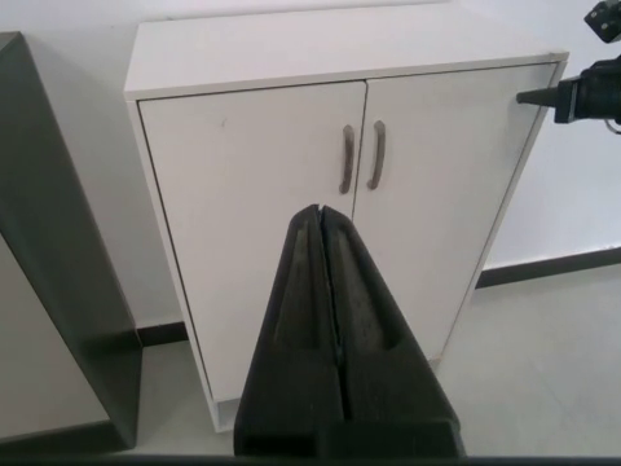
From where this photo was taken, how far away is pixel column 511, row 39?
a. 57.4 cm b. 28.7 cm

a

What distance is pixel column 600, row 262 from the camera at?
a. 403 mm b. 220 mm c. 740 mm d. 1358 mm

d

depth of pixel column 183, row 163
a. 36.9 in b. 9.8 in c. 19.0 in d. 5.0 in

c

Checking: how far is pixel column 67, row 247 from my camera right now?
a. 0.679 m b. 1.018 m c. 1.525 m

a

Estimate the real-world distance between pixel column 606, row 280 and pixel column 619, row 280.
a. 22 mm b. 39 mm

b

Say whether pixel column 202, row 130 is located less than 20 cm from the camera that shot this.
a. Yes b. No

b

